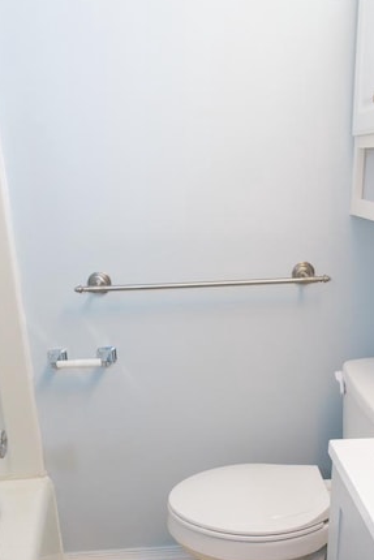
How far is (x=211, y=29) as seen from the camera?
1.69 m

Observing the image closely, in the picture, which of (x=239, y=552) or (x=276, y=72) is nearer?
(x=239, y=552)

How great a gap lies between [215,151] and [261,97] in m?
0.19

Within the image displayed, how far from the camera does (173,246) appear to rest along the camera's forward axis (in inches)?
70.7

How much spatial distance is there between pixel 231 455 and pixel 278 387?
0.28 metres

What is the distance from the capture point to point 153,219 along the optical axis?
1780 mm

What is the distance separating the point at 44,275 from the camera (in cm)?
180

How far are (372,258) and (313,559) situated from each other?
91cm

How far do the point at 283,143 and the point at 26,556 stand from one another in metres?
1.34

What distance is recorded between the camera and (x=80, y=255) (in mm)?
1796

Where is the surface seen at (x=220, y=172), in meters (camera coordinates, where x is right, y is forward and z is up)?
(0.10, 1.76, 0.30)

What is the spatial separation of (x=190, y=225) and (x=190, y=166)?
17 cm

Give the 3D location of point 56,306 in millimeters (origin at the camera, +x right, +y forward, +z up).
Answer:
(-389, 1820, -90)

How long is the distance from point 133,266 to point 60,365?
1.23 feet

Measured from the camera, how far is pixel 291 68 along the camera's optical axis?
5.63 ft

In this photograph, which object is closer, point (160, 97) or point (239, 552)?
point (239, 552)

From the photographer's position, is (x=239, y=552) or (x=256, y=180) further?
(x=256, y=180)

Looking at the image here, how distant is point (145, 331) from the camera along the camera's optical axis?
1835 mm

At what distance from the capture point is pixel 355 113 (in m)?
1.70

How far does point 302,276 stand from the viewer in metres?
1.78

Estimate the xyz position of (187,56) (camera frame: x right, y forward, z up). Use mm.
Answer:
(6, 1702, 587)
